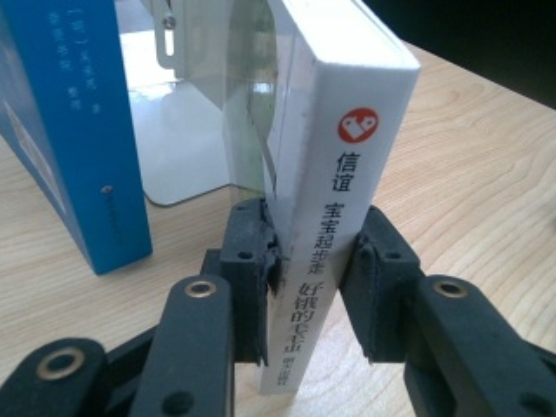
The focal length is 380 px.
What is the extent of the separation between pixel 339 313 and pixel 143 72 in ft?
0.842

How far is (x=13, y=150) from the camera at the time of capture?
220mm

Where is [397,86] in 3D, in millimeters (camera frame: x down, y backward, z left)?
(-19, -59, -18)

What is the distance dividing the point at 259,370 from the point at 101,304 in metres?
0.079

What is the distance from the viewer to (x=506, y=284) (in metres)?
0.199

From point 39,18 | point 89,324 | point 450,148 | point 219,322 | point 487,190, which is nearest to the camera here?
point 219,322

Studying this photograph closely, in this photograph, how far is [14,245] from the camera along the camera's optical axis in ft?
0.572

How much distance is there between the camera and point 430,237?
0.217 meters

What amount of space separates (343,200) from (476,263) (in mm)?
166

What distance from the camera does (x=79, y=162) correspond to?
0.421ft

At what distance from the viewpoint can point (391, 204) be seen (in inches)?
9.16

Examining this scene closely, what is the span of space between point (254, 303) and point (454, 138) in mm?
277

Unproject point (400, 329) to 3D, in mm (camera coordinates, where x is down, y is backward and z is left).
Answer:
(24, -77, -25)

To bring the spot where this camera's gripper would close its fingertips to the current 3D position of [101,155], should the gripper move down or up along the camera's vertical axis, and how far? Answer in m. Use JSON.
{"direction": "up", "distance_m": 0.026}

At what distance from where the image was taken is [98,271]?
0.547 ft

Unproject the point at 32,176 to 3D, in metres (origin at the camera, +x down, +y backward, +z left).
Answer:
(-0.018, -0.207, 0.139)

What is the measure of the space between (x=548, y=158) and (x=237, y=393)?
0.958 ft

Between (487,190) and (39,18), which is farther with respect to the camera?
(487,190)

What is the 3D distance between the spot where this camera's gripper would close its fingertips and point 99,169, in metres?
0.077

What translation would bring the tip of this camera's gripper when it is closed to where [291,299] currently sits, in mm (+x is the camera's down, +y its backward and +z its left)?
(15, 22, 2)

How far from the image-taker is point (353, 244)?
0.084 metres

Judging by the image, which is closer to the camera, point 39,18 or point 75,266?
point 39,18

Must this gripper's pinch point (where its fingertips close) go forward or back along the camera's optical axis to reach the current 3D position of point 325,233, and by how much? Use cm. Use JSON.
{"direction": "back", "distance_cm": 3.4}

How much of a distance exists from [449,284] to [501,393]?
0.082 feet

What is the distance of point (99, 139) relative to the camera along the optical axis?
12.8cm

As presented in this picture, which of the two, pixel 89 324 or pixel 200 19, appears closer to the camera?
pixel 89 324

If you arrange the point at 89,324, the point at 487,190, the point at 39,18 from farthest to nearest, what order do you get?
the point at 487,190, the point at 89,324, the point at 39,18
